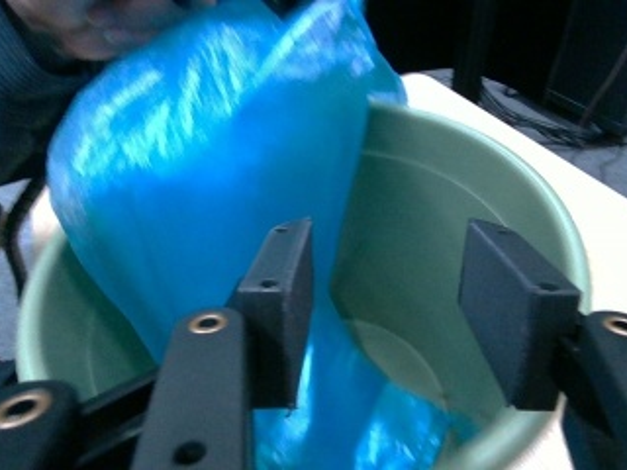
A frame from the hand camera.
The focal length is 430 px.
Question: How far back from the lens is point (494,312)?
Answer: I'd say 8.4 centimetres.

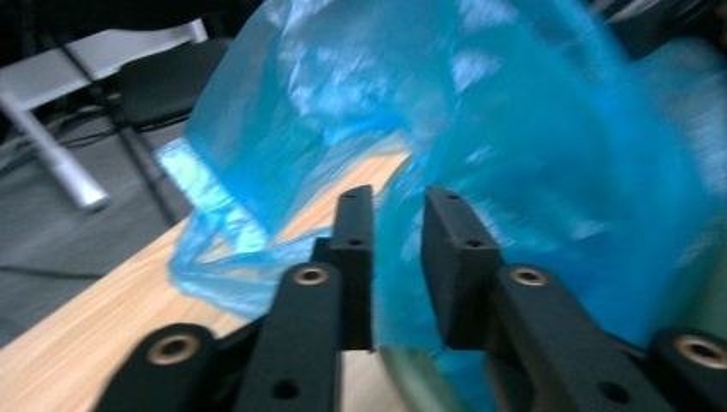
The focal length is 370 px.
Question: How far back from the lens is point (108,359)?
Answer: I'd say 34.0 centimetres.

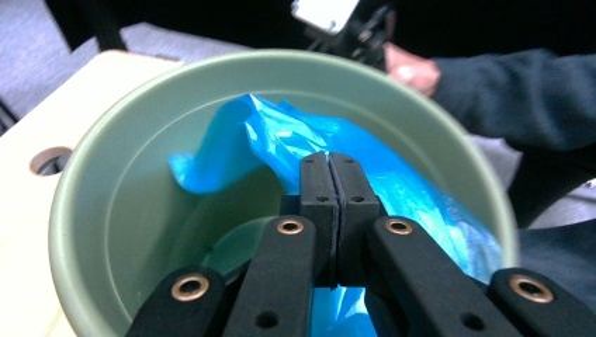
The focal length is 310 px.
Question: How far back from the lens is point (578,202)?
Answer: I'd say 116.9 centimetres.

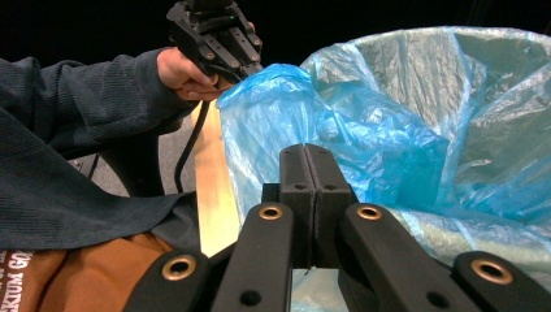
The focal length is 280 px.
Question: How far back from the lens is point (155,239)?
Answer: I'd say 41.0 centimetres.

